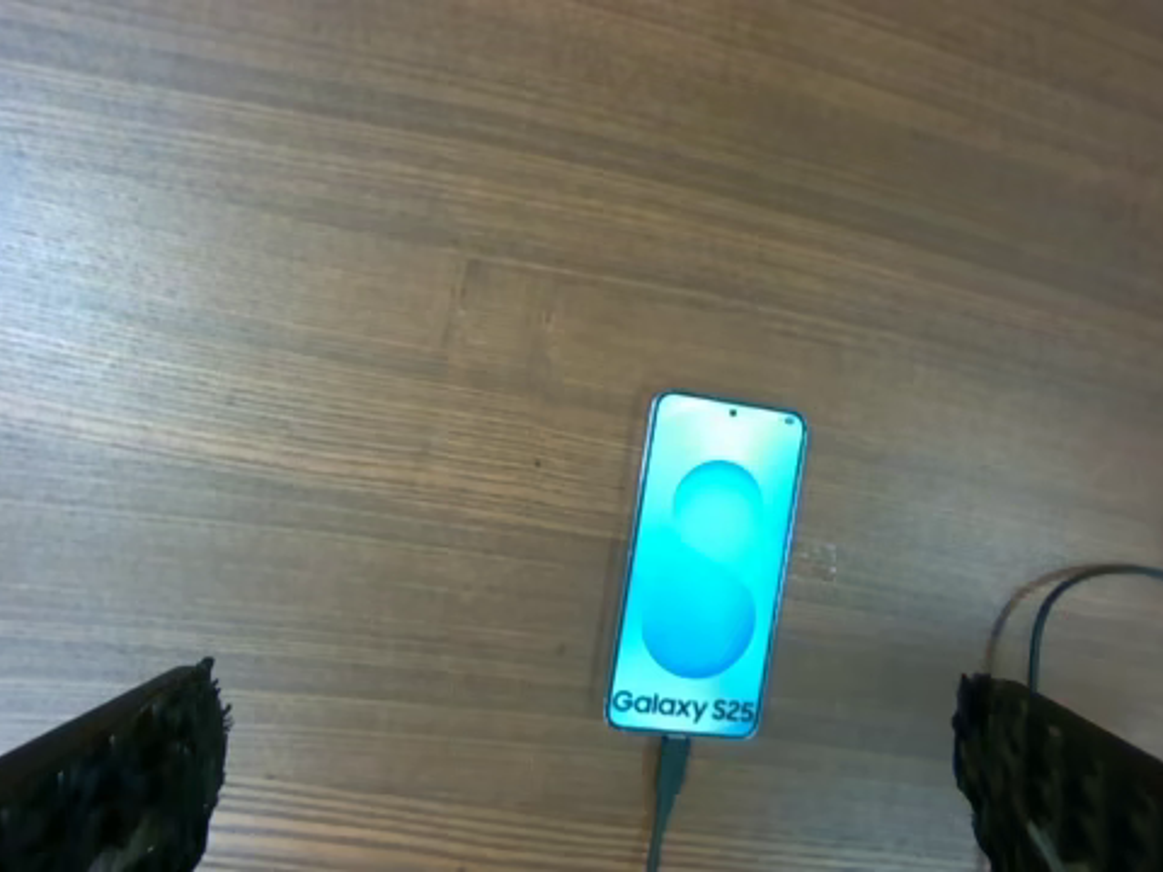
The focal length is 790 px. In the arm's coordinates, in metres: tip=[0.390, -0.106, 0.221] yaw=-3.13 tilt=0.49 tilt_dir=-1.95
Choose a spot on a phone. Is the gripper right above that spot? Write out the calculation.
Phone: pixel (725, 446)
Going straight down, the gripper lands at: (488, 513)
Offset right in the image ~ 0.100 m
Offset up in the image ~ 0.028 m
Image right, in the arm's axes = (cos(yaw), sin(yaw)) = (cos(-3.13), sin(-3.13)) = (-1.000, -0.012)
Image up, in the arm's axes = (-sin(yaw), cos(yaw)) = (0.012, -1.000)
Move = offset right * image right + offset up * image up = 0.100 * (-1.000, -0.012) + 0.028 * (0.012, -1.000) = (-0.100, -0.029) m
Target = tip + move = (0.390, -0.106) + (-0.100, -0.029) = (0.290, -0.135) m
Length of the move = sqrt((-0.100)**2 + (-0.029)**2) = 0.104 m
Lined up (within 0.02 m)? 0.104 >= 0.02, so no
